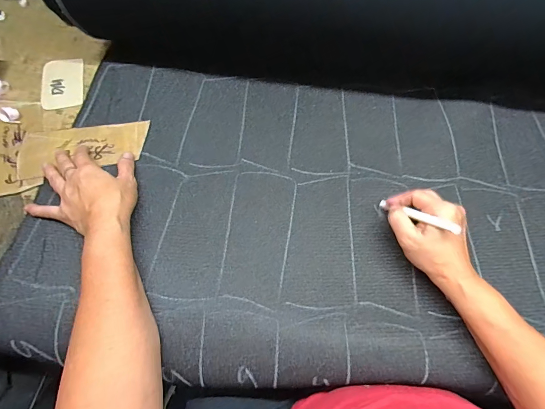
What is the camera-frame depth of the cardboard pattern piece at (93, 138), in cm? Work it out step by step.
Opposite edges: (17, 158), (144, 142)
True size across the line of sight: about 17.0 cm
Apparent size = sqrt((144 - 17)^2 + (158 - 142)^2) = 128 px
Focal length: about 320 px
Distance from the camera = focal length * true size / apparent size = 320 * 17.0 / 128 = 42.5 cm
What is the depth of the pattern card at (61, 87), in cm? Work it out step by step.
Opposite edges: (62, 59), (61, 109)
True size across the line of sight: about 7.4 cm
Apparent size = sqrt((62 - 61)^2 + (109 - 59)^2) = 50 px
Distance from the camera = focal length * true size / apparent size = 320 * 7.4 / 50 = 47.4 cm
